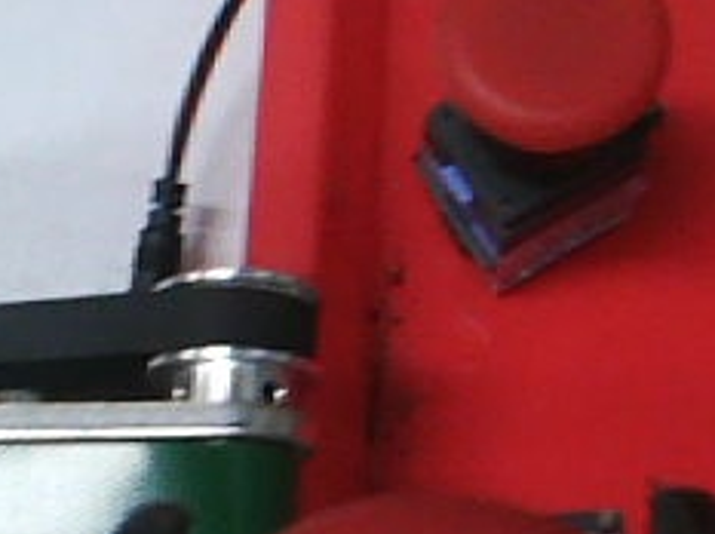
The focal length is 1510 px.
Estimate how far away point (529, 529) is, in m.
0.094
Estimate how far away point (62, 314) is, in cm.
23.6
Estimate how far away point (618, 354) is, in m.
0.296
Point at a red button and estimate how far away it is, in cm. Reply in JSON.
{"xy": [556, 26], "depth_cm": 23.9}
